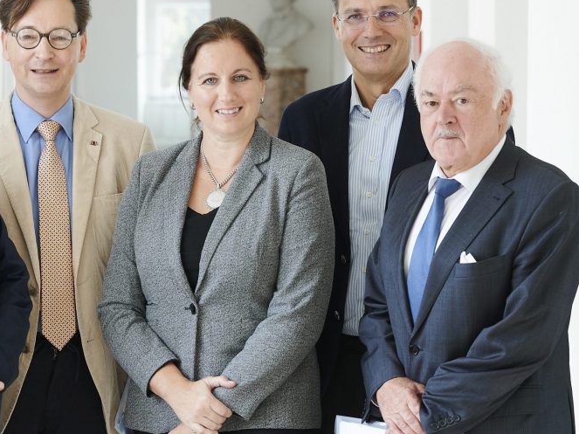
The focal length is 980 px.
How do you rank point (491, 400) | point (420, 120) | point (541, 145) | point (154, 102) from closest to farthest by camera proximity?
point (491, 400) → point (420, 120) → point (541, 145) → point (154, 102)

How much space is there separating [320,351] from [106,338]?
64 centimetres

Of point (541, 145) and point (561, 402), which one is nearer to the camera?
point (561, 402)

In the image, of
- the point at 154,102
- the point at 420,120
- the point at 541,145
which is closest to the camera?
the point at 420,120

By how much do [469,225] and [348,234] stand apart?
63 cm

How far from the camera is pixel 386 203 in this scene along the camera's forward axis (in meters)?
2.97

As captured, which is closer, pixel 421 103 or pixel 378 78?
pixel 421 103

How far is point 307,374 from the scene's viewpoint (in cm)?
272

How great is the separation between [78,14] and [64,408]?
1209 millimetres

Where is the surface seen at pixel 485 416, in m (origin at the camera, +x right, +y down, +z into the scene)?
(0.47, 0.48, 2.38)

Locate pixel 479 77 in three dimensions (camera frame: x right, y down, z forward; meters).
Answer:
(0.47, -0.35, 2.48)

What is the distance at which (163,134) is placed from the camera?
1720cm

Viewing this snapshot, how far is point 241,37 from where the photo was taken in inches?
110

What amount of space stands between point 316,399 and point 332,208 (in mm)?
611

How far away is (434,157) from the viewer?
2521 mm

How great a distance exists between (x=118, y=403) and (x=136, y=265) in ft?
1.60

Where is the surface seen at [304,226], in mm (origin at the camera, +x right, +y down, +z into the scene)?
(40, 26, 2687)

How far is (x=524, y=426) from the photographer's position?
240 centimetres

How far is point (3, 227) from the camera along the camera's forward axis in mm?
2733

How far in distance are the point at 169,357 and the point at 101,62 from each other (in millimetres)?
13314

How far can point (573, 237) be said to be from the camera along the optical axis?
2.38 metres

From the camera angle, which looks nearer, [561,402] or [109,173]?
[561,402]

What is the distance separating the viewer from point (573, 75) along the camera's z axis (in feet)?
12.7
